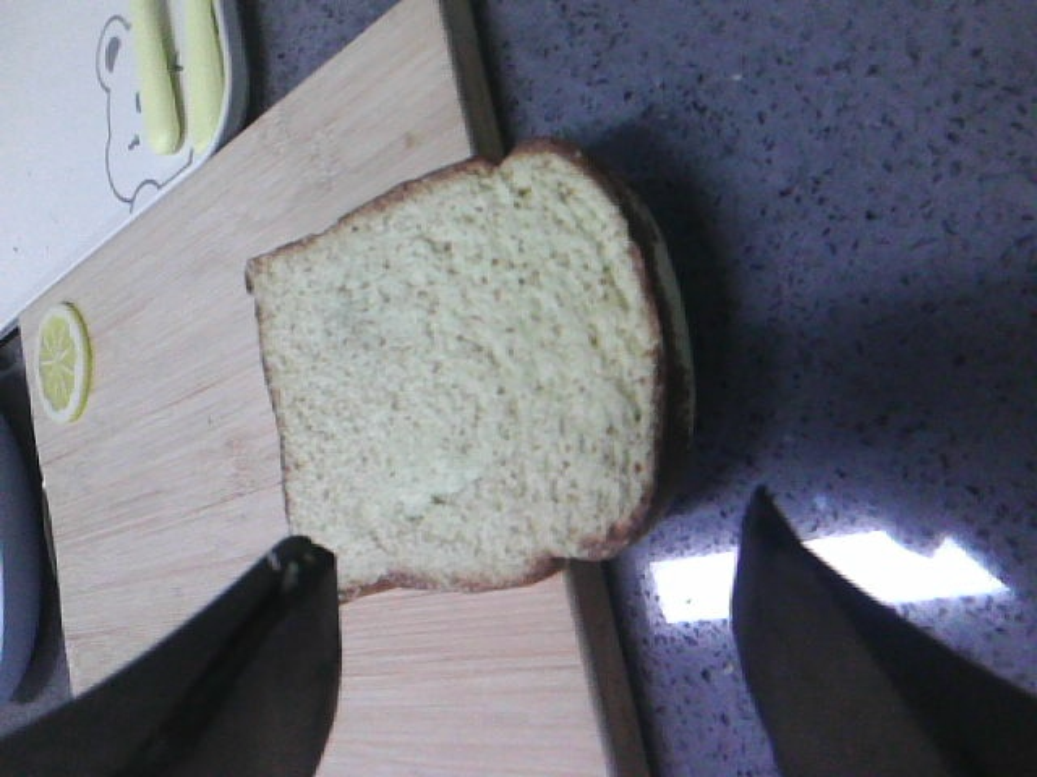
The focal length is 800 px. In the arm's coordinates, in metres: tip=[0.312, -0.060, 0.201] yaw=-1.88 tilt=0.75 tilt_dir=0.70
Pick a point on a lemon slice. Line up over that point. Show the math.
Lemon slice: pixel (64, 365)
Where the gripper would land: (779, 503)
Offset right in the image ≈ -0.344 m
Offset up in the image ≈ 0.044 m
Image right, in the arm's axes = (cos(yaw), sin(yaw)) = (cos(-1.88), sin(-1.88)) = (-0.304, -0.953)
Image up, in the arm's axes = (-sin(yaw), cos(yaw)) = (0.953, -0.304)
Move = offset right * image right + offset up * image up = -0.344 * (-0.304, -0.953) + 0.044 * (0.953, -0.304) = (0.147, 0.314) m
Goal = tip + move = (0.312, -0.060) + (0.147, 0.314) = (0.459, 0.254) m
Distance to move = sqrt(0.147^2 + 0.314^2) = 0.347 m
Lined up to begin with (within 0.02 m)? 0.347 >= 0.02, so no
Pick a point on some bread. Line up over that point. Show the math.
Bread: pixel (462, 373)
Where the gripper would land: (779, 503)
Offset right in the image ≈ -0.069 m
Offset up in the image ≈ 0.033 m
Image right, in the arm's axes = (cos(yaw), sin(yaw)) = (cos(-1.88), sin(-1.88)) = (-0.304, -0.953)
Image up, in the arm's axes = (-sin(yaw), cos(yaw)) = (0.953, -0.304)
Move = offset right * image right + offset up * image up = -0.069 * (-0.304, -0.953) + 0.033 * (0.953, -0.304) = (0.052, 0.056) m
Goal = tip + move = (0.312, -0.060) + (0.052, 0.056) = (0.364, -0.004) m
Distance to move = sqrt(0.052^2 + 0.056^2) = 0.076 m
Lined up to begin with (within 0.02 m)? 0.076 >= 0.02, so no
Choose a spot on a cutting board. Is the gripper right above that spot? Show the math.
Cutting board: pixel (180, 488)
Where the gripper would land: (779, 503)
Offset right in the image ≈ -0.247 m
Offset up in the image ≈ -0.010 m
Image right, in the arm's axes = (cos(yaw), sin(yaw)) = (cos(-1.88), sin(-1.88)) = (-0.304, -0.953)
Image up, in the arm's axes = (-sin(yaw), cos(yaw)) = (0.953, -0.304)
Move = offset right * image right + offset up * image up = -0.247 * (-0.304, -0.953) + (-0.010) * (0.953, -0.304) = (0.066, 0.238) m
Goal = tip + move = (0.312, -0.060) + (0.066, 0.238) = (0.378, 0.178) m
Distance to move = sqrt(0.066^2 + 0.238^2) = 0.247 m
Lined up (within 0.02 m)? 0.247 >= 0.02, so no
